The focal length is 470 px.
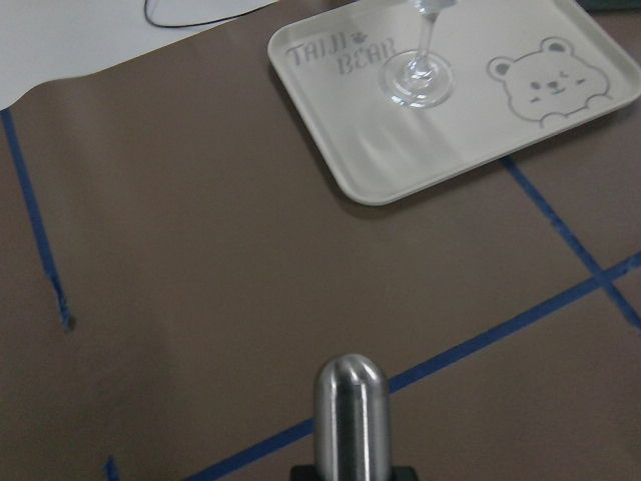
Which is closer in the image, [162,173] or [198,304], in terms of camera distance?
[198,304]

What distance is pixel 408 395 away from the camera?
0.326 metres

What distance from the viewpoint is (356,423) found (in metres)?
0.139

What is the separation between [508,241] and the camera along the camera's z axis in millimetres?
359

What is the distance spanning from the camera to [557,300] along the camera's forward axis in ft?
1.125

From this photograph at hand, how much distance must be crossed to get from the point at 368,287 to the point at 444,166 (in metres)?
0.120

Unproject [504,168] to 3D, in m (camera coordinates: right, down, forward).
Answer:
(0.149, -0.061, 0.380)

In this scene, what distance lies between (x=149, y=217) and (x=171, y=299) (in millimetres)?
73

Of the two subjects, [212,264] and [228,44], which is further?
[228,44]

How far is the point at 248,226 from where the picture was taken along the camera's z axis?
0.376 m

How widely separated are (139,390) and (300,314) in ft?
0.422

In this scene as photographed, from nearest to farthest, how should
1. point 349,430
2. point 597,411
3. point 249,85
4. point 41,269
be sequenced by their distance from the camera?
1. point 349,430
2. point 597,411
3. point 41,269
4. point 249,85

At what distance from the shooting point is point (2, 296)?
368mm

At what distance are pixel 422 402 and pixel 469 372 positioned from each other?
0.040 metres

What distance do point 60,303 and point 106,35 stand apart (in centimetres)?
28.2

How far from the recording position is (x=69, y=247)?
0.379 metres

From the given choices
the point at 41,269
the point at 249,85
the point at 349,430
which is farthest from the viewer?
the point at 249,85

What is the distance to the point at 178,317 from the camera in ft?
1.161

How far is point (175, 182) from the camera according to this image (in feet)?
1.290

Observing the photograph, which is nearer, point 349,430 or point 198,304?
point 349,430

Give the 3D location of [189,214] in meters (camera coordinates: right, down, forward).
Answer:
(-0.108, -0.023, 0.382)

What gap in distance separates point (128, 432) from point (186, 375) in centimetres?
5.4

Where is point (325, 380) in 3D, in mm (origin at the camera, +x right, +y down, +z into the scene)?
(1, 44, 151)
